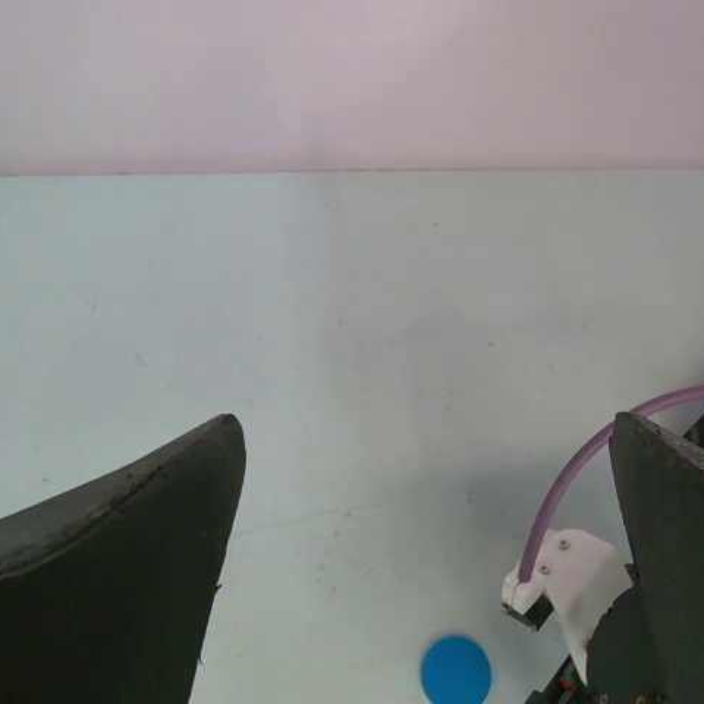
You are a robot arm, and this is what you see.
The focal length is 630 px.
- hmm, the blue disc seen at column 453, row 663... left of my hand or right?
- I'd say right.
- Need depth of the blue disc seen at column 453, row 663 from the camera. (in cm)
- Looks like 44.6 cm.
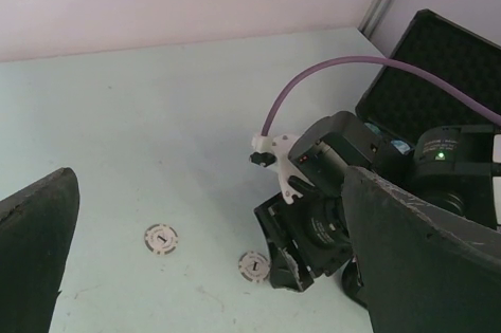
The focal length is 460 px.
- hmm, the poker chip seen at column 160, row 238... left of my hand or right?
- I'd say left.
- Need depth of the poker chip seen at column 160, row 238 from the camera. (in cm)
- Looks like 55.8 cm.
